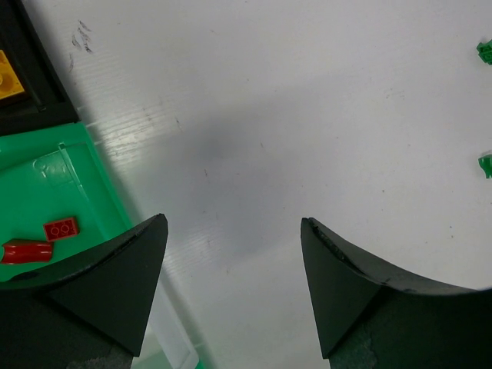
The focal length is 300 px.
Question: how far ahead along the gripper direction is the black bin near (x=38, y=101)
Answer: 9.9 centimeters

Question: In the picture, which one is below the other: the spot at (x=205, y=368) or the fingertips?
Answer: the spot at (x=205, y=368)

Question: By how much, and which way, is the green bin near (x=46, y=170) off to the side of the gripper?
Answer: 16.5 centimeters left

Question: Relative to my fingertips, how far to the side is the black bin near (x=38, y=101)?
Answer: 14.2 centimeters left

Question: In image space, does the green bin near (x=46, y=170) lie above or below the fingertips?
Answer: above

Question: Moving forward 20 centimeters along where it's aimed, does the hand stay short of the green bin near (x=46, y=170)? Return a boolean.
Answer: false

